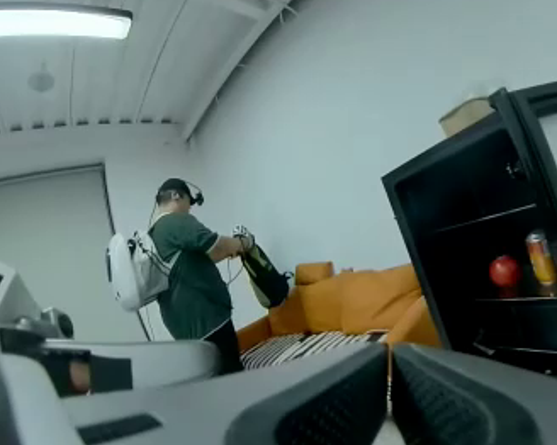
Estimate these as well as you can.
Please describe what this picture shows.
A person wearing a cap, a head-mounted device and a white backpack holds a dark bag near an orange sofa, with a black shelving unit to the right and gripper jaws in the foreground.
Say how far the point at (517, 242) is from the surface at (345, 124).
1.24 m
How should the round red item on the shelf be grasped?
Gently, around its sides
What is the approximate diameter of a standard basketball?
About 24 centimetres
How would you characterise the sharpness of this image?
Slightly soft and grainy
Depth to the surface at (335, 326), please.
1.52 m
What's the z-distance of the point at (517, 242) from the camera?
0.42 m
